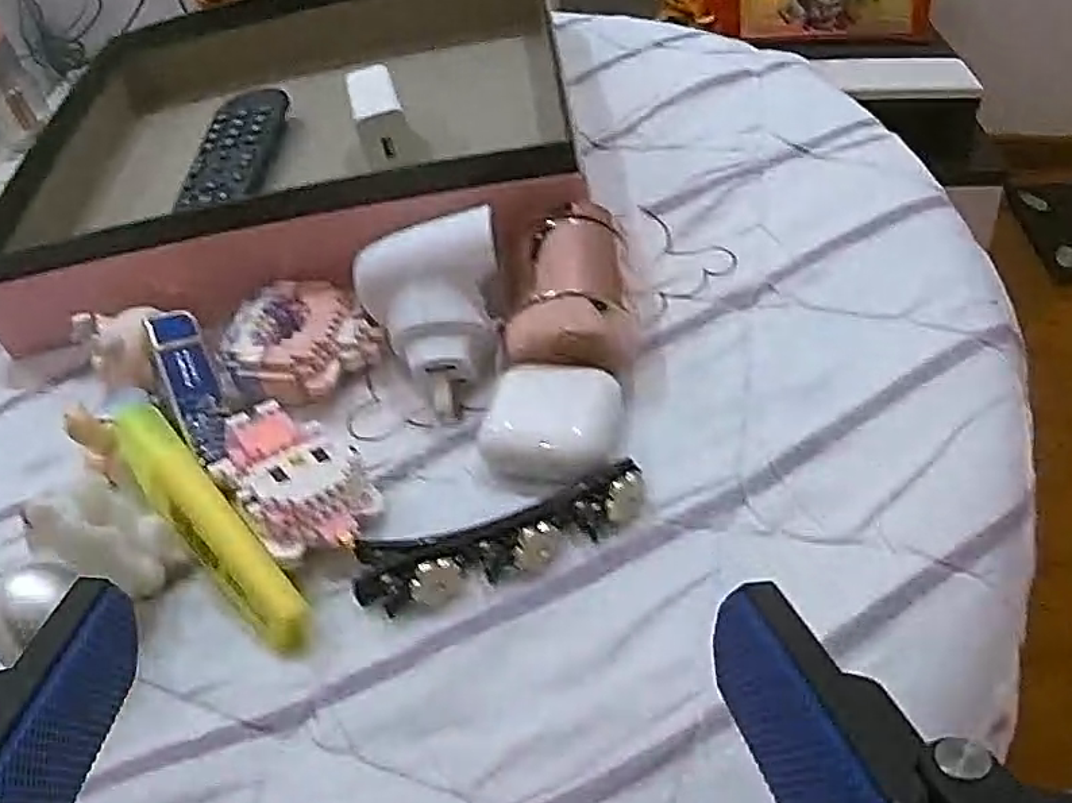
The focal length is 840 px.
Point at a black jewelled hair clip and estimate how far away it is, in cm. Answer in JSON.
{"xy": [403, 570], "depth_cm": 24.4}
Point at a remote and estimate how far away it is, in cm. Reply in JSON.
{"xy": [236, 150], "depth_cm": 41.9}
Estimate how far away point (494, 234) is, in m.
0.313
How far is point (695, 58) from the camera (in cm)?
41.1
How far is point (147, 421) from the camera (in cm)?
28.0
